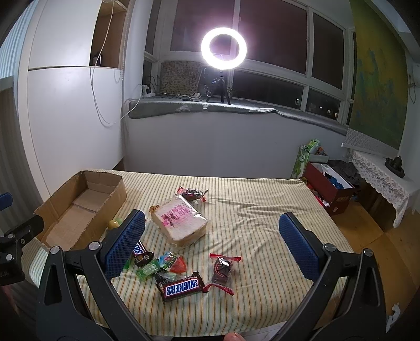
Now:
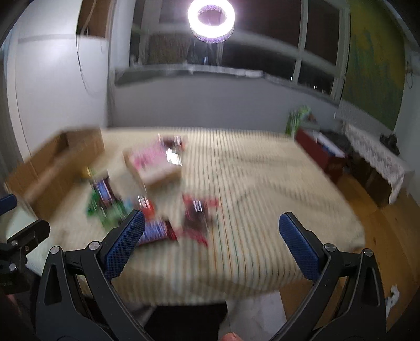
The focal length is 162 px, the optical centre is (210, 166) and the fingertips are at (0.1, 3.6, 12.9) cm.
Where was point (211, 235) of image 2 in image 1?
[235, 285]
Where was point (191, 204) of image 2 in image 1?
[217, 260]
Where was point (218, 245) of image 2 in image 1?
[240, 292]
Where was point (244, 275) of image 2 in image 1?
[260, 314]
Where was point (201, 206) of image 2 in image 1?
[226, 262]
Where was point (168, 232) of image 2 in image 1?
[200, 285]
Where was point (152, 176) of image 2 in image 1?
[181, 233]
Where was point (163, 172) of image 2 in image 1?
[190, 228]
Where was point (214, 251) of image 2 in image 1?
[237, 297]
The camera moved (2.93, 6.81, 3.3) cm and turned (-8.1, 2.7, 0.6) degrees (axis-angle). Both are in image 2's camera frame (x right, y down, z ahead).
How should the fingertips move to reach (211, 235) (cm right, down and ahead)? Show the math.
Match in image 1: (235, 285)
Lens distortion: too large to triangulate
Estimated depth ≈ 20.4 cm
Right of the camera ≈ 0.2 cm
Down from the camera ≈ 9.3 cm
Offset = (right, down, depth) - fingertips = (0.2, 9.3, 20.4) - (0.1, 3.6, 12.9) = (0.1, 5.7, 7.5) cm
Between the fingers? no
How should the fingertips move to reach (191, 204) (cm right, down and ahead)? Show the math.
Match in image 1: (217, 260)
Lens distortion: too large to triangulate
Estimated depth ≈ 21.3 cm
Right of the camera ≈ -2.5 cm
Down from the camera ≈ 5.2 cm
Offset = (right, down, depth) - fingertips = (-2.5, 5.2, 21.3) - (0.1, 3.6, 12.9) = (-2.6, 1.6, 8.4) cm
Between the fingers? no
